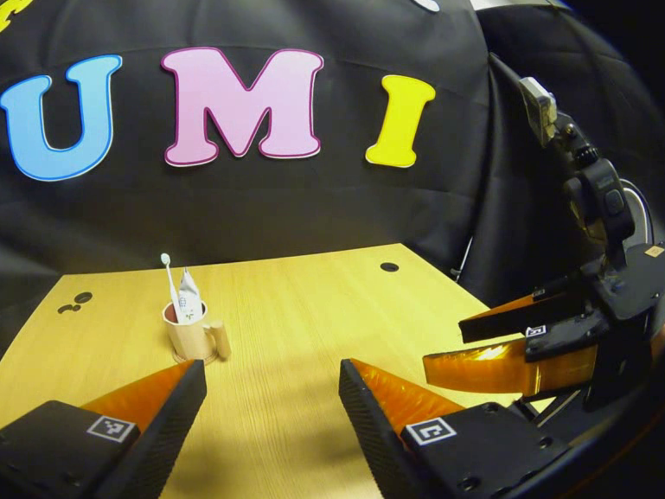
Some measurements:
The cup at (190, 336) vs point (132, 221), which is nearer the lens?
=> I'd say the cup at (190, 336).
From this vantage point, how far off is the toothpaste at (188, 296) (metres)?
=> Around 0.407 m.
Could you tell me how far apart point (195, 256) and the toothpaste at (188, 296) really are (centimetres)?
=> Straight line: 30.1 cm.
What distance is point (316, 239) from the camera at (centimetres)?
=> Estimated at 79.1 cm.
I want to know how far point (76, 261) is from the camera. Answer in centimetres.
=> That's 51.0 cm.
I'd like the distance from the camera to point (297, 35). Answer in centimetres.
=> Maybe 45.4 cm.
